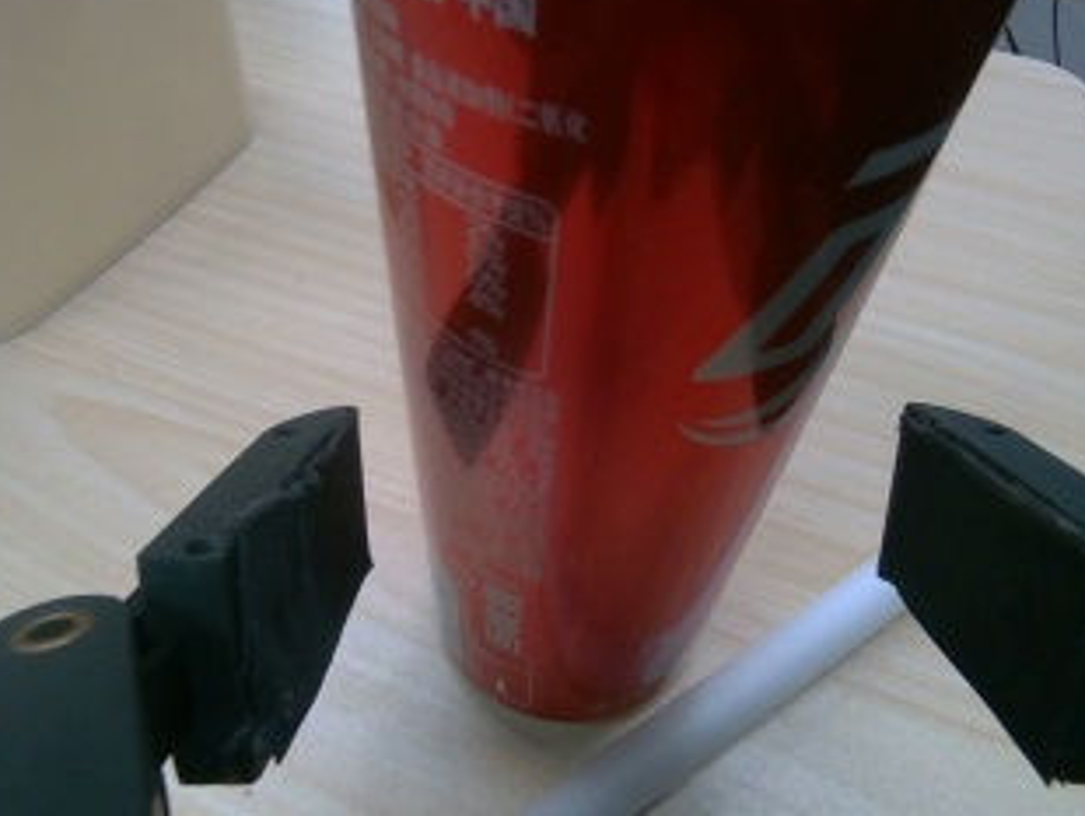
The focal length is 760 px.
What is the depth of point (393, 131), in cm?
6.6
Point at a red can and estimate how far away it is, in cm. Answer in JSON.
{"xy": [656, 141], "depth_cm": 5.5}
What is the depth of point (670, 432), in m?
0.079
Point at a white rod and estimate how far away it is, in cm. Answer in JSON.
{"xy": [673, 744], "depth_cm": 14.1}
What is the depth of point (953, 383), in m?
0.218
